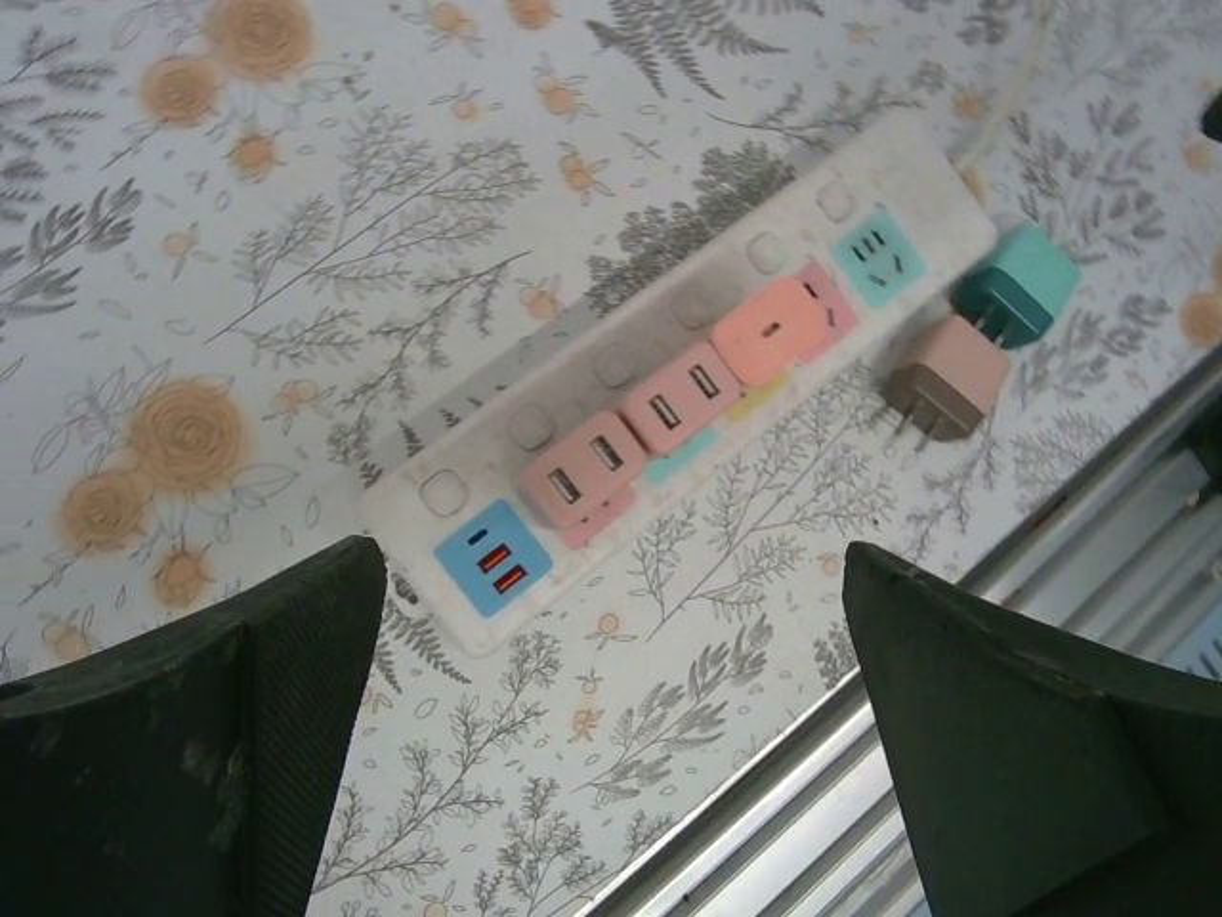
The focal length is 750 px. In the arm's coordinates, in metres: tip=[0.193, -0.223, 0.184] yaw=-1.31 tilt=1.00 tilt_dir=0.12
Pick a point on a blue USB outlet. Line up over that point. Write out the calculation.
Blue USB outlet: pixel (493, 558)
Where the gripper would land: (536, 550)
Error right in the image ~ -0.016 m
Error up in the image ~ -0.003 m
Image right, in the arm's axes = (cos(yaw), sin(yaw)) = (cos(-1.31), sin(-1.31)) = (0.258, -0.966)
Image up, in the arm's axes = (-sin(yaw), cos(yaw)) = (0.966, 0.258)
Move = error right * image right + error up * image up = -0.016 * (0.258, -0.966) + (-0.003) * (0.966, 0.258) = (-0.007, 0.015) m
New position = tip + move = (0.193, -0.223) + (-0.007, 0.015) = (0.186, -0.208) m
Distance to move = sqrt((-0.007)**2 + 0.015**2) = 0.017 m
Lined up before the move (within 0.02 m)? 0.017 < 0.02, so yes
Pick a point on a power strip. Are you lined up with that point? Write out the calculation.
Power strip: pixel (451, 507)
Where the gripper would land: (536, 550)
Error right in the image ~ -0.033 m
Error up in the image ~ 0.017 m
Image right, in the arm's axes = (cos(yaw), sin(yaw)) = (cos(-1.31), sin(-1.31)) = (0.258, -0.966)
Image up, in the arm's axes = (-sin(yaw), cos(yaw)) = (0.966, 0.258)
Move = error right * image right + error up * image up = -0.033 * (0.258, -0.966) + 0.017 * (0.966, 0.258) = (0.008, 0.036) m
New position = tip + move = (0.193, -0.223) + (0.008, 0.036) = (0.201, -0.187) m
Distance to move = sqrt(0.008**2 + 0.036**2) = 0.037 m
Lined up (within 0.02 m)? 0.037 >= 0.02, so no
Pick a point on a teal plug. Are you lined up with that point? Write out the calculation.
Teal plug: pixel (1016, 291)
Where the gripper would land: (536, 550)
Error right in the image ~ 0.223 m
Error up in the image ~ 0.119 m
Image right, in the arm's axes = (cos(yaw), sin(yaw)) = (cos(-1.31), sin(-1.31)) = (0.258, -0.966)
Image up, in the arm's axes = (-sin(yaw), cos(yaw)) = (0.966, 0.258)
Move = error right * image right + error up * image up = 0.223 * (0.258, -0.966) + 0.119 * (0.966, 0.258) = (0.172, -0.185) m
New position = tip + move = (0.193, -0.223) + (0.172, -0.185) = (0.365, -0.408) m
Distance to move = sqrt(0.172**2 + (-0.185)**2) = 0.253 m
Lined up (within 0.02 m)? 0.253 >= 0.02, so no
